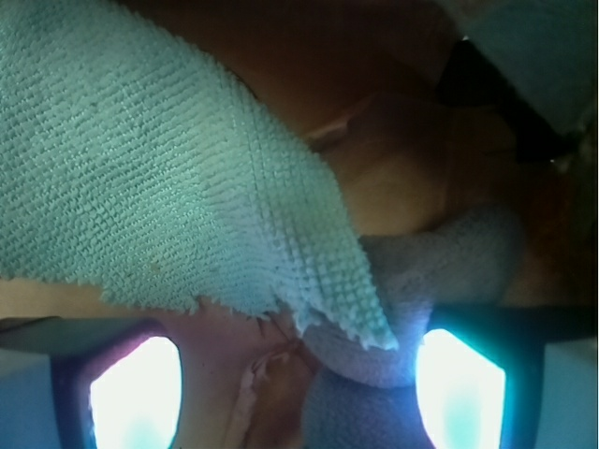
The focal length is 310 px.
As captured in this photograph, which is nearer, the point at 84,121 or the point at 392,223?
the point at 84,121

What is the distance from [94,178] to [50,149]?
0.036 ft

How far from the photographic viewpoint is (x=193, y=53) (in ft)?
0.212

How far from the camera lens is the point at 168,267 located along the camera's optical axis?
81 millimetres

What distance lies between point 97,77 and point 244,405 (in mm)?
97

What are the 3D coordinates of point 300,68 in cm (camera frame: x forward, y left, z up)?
(8.6, -0.5, 4.5)

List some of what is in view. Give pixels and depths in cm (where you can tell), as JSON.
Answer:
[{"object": "nubbly teal cloth", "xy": [150, 179], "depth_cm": 7.3}, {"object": "knitted gray animal", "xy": [441, 271]}]

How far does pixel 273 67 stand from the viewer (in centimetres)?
8.6

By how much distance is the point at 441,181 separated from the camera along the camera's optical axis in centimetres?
9.3

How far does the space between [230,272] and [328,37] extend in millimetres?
70

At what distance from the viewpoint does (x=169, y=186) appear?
0.074m

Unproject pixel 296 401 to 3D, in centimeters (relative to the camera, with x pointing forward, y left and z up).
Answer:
(9.4, -0.4, -5.4)

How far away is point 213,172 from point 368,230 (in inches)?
2.01

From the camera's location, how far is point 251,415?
0.094 meters

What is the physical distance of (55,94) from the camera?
0.206ft

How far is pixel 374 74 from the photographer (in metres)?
0.087
